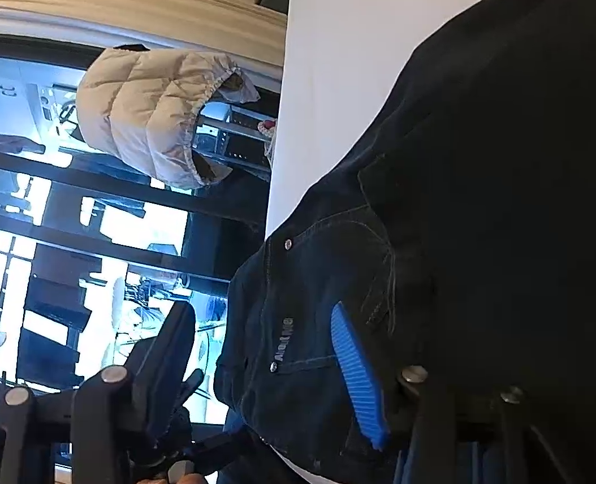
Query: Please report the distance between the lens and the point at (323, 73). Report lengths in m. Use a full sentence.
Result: From where the picture was taken, the point at (323, 73) is about 0.5 metres away.
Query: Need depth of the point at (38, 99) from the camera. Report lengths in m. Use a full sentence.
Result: The image puts the point at (38, 99) at a depth of 1.7 metres.
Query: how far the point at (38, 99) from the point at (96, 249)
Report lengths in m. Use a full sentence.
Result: The distance of the point at (38, 99) from the point at (96, 249) is about 1.4 metres.
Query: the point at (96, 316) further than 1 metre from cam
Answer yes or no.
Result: Yes.
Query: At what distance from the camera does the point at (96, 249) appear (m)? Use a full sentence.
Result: Along the camera's viewing axis, the point at (96, 249) is 1.3 metres out.
